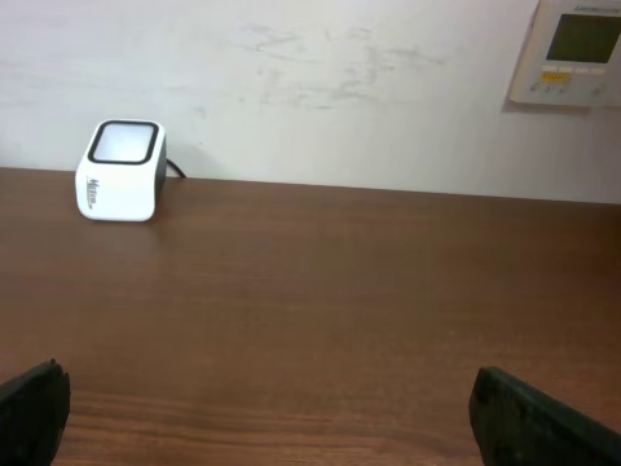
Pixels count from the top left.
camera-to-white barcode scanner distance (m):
0.477
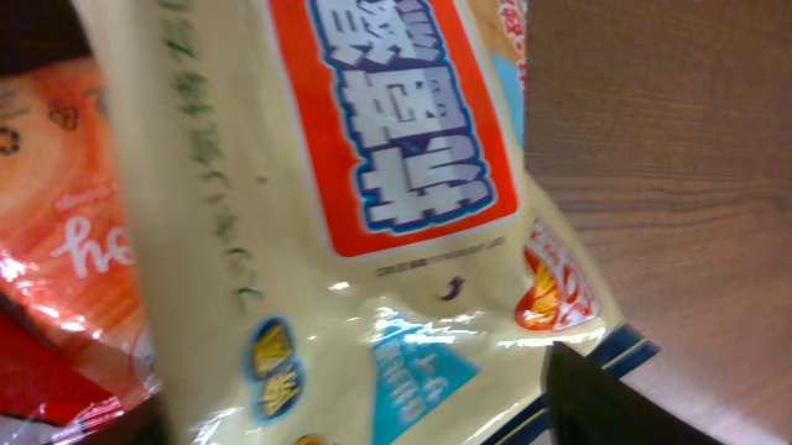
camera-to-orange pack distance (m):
0.078
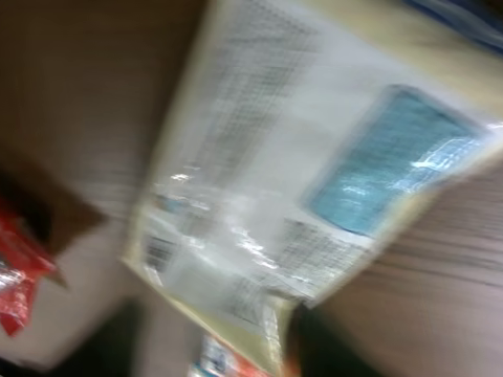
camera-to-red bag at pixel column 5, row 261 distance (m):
0.268
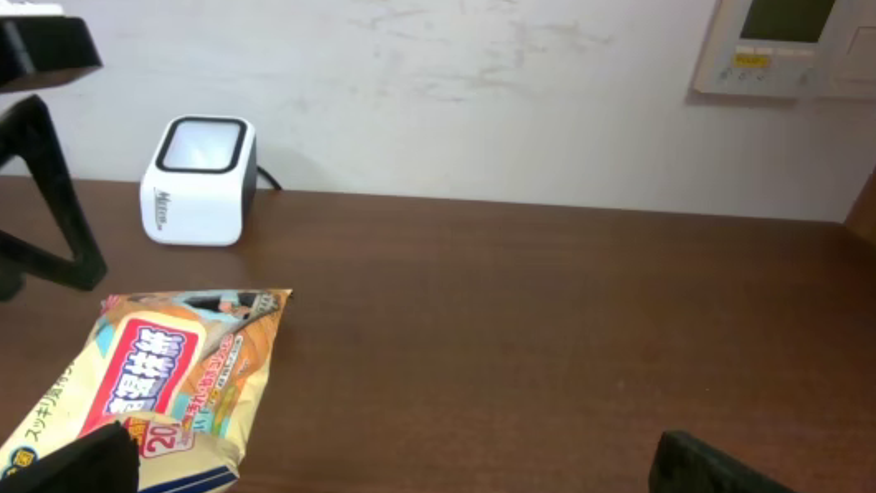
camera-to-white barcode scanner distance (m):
0.477
